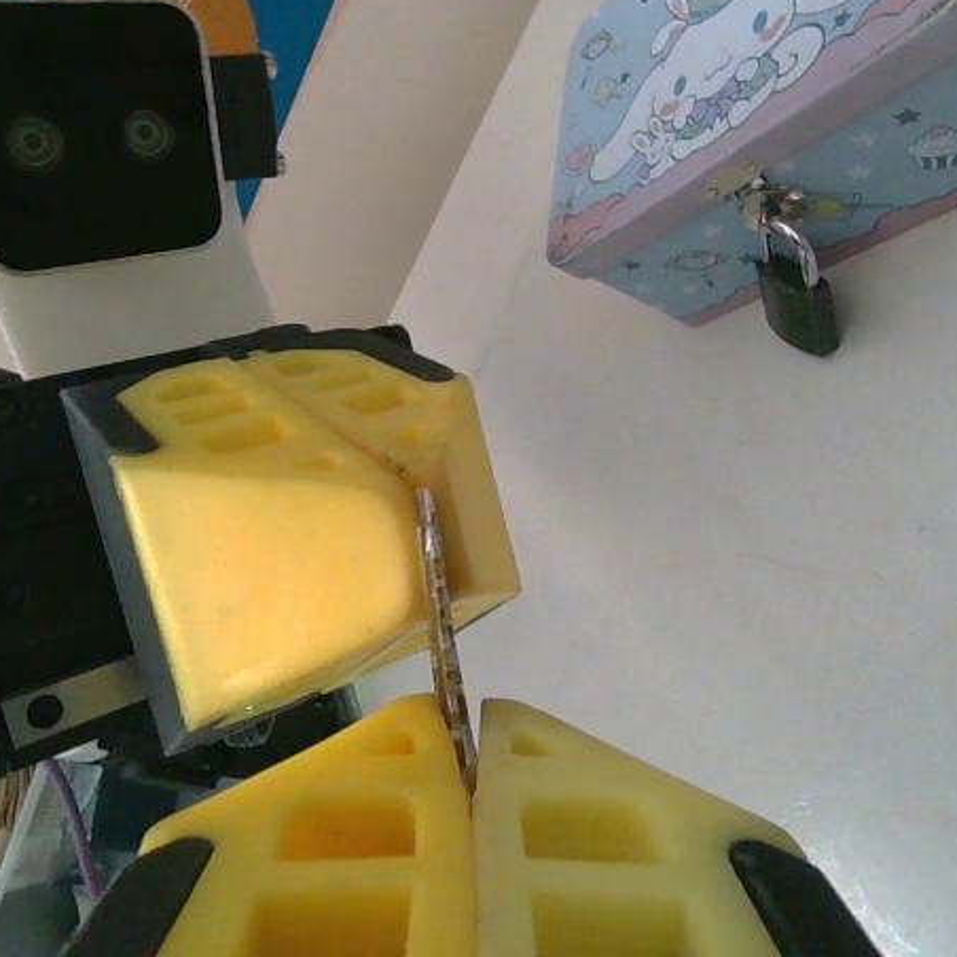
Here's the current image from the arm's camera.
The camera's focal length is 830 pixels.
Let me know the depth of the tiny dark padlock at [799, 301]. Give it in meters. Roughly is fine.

0.28

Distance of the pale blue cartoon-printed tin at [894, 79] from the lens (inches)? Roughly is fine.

9

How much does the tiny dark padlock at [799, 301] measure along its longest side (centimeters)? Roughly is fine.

5

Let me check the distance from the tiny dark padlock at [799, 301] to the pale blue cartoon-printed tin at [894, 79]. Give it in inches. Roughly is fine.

3

